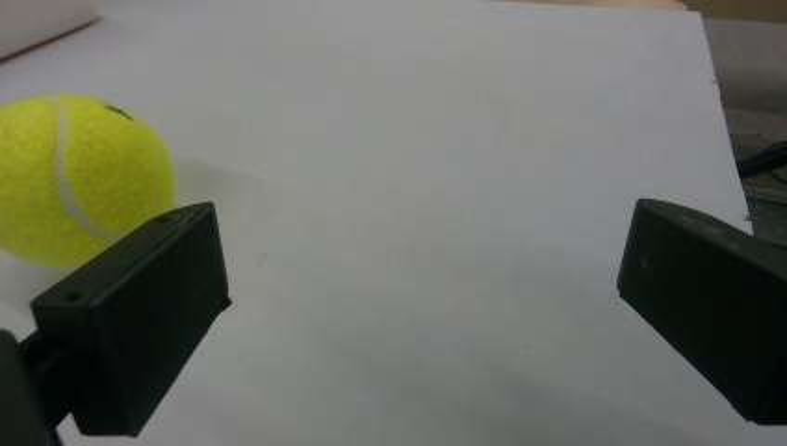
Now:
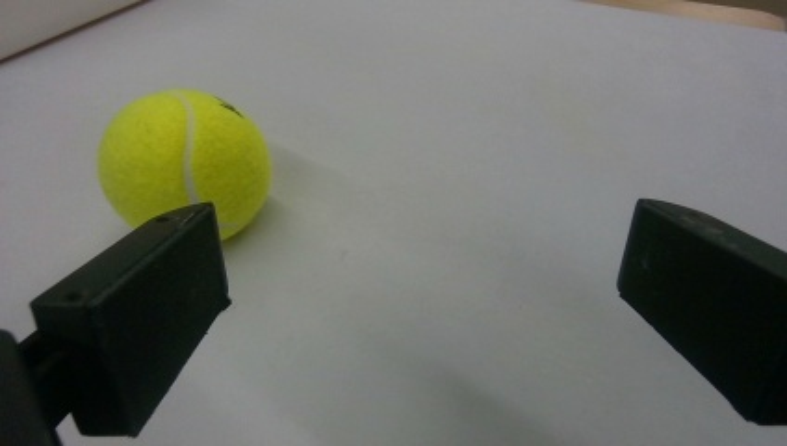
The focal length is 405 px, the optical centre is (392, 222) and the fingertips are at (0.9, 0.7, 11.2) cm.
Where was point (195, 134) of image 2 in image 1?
[68, 136]
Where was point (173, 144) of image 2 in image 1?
[39, 147]
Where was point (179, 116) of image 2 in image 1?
[46, 117]
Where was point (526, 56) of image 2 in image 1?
[449, 54]
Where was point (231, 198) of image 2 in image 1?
[121, 205]
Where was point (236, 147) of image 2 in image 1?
[122, 149]
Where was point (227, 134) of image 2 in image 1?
[109, 135]
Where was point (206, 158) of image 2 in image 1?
[83, 162]
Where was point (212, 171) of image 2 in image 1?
[92, 176]
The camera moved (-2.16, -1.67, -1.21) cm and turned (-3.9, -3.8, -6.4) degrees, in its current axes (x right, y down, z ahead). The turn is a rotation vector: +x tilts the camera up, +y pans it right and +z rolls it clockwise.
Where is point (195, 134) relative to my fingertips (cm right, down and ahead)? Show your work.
Same point in image 1: (68, 136)
Lens distortion: small
With the camera's turn undone = (68, 136) rotated by (3.9, 3.8, 6.4) degrees = (117, 78)
Disparity in x = 117 - 195 = -78 px
Pixels from centre = 117 - 392 = -275 px
Depth = (focal length * move right - pixels from centre * move ahead) / disparity = (405 * (-2.16) - (-275) * (-1.21)) / (-78) = (-874.8 - 332.75) / (-78) = -1207.55 / (-78) = 15.5 cm
Right of the camera = (x - centre x) * depth / focal length = (195 - 392) * 15.5 / 405 = -7.5 cm
Down from the camera = (y - centre y) * depth / focal length = (134 - 222) * 15.5 / 405 = -3.4 cm
Offset = (right, down, depth) - fingertips = (-7.5, -3.4, 15.5) - (0.9, 0.7, 11.2) = (-8.4, -4.1, 4.3) cm
Between the fingers? no
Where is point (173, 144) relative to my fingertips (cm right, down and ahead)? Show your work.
Same point in image 1: (39, 147)
Lens distortion: small
With the camera's turn undone = (39, 147) rotated by (3.9, 3.8, 6.4) degrees = (90, 87)
Disparity in x = 90 - 173 = -83 px
Pixels from centre = 90 - 392 = -302 px
Depth = (focal length * move right - pixels from centre * move ahead) / disparity = (405 * (-2.16) - (-302) * (-1.21)) / (-83) = (-874.8 - 365.42) / (-83) = -1240.22 / (-83) = 14.9 cm
Right of the camera = (x - centre x) * depth / focal length = (173 - 392) * 14.9 / 405 = -8.1 cm
Down from the camera = (y - centre y) * depth / focal length = (144 - 222) * 14.9 / 405 = -2.9 cm
Offset = (right, down, depth) - fingertips = (-8.1, -2.9, 14.9) - (0.9, 0.7, 11.2) = (-9.0, -3.6, 3.7) cm
Between the fingers? no
